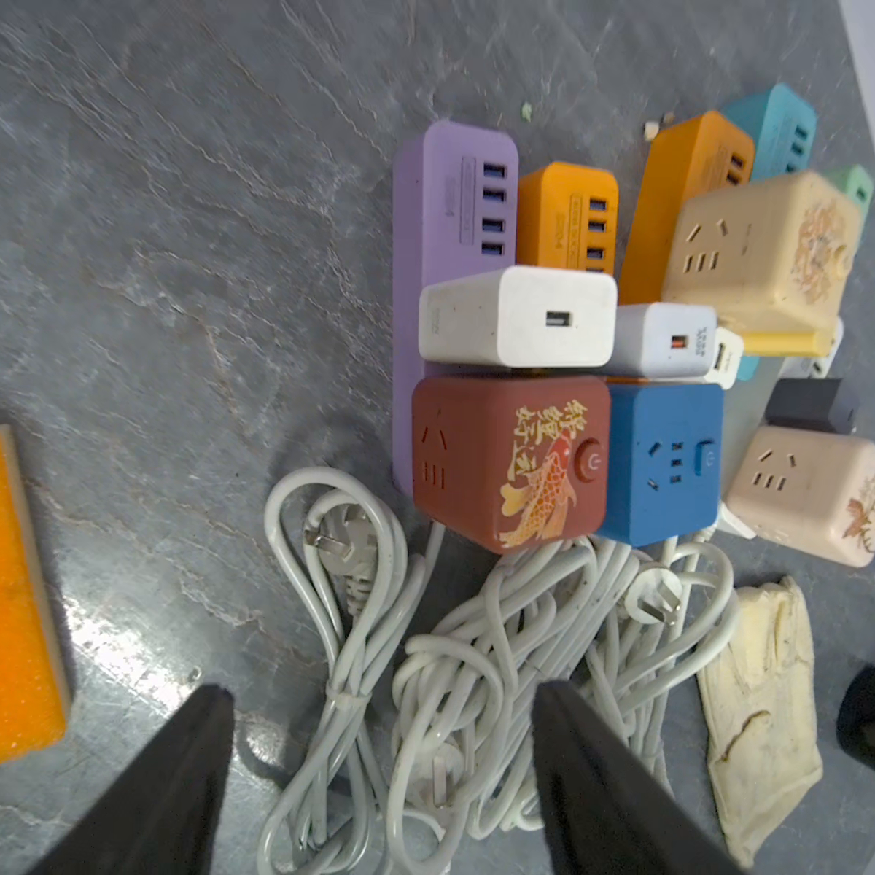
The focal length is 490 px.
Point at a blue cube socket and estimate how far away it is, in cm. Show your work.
Location: (659, 461)
Endpoints: (657, 542), (664, 385)
Size in pixels = sqrt((664 - 657)^2 + (542 - 385)^2) = 157 px
Actual size: about 5.9 cm
Depth = focal length * actual size / size in pixels = 490 * 5.9 / 157 = 18.4 cm
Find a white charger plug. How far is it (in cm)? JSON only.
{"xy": [518, 317], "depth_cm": 16.5}
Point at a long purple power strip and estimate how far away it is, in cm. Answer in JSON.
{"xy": [450, 219], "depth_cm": 21.4}
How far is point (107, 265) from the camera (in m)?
0.193
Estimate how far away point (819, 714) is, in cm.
47.1
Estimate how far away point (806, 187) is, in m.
0.210
